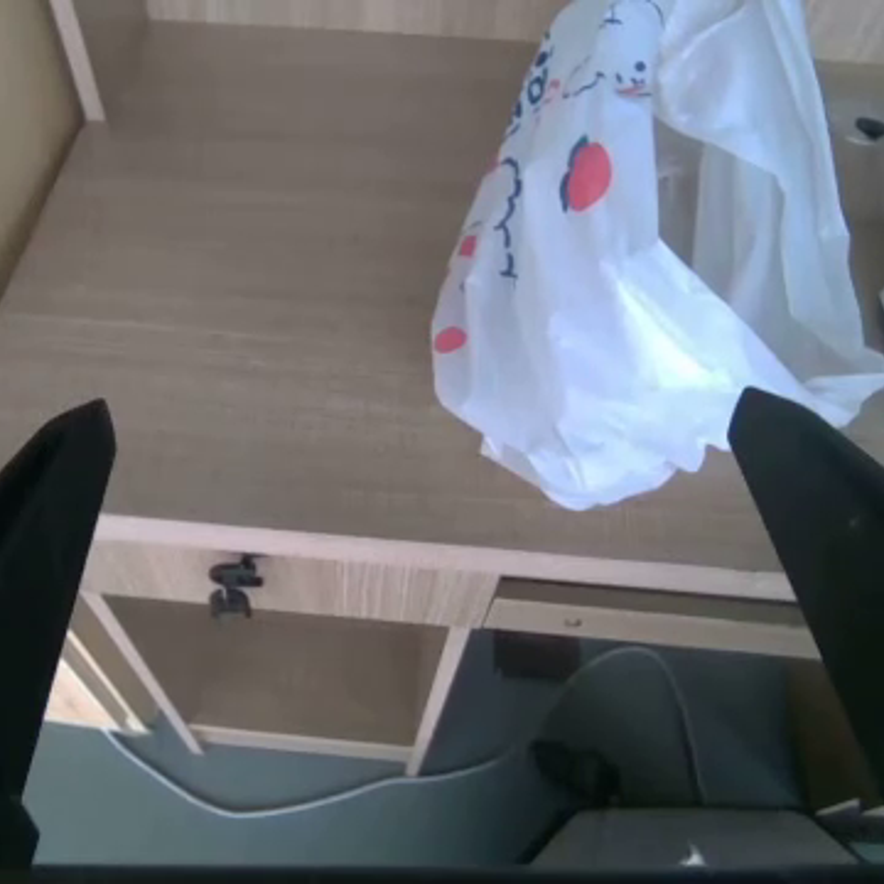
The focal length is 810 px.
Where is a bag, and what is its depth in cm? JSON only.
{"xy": [637, 271], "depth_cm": 30.2}
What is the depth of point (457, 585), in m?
0.50
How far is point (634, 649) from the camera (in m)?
1.13
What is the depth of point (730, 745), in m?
1.06
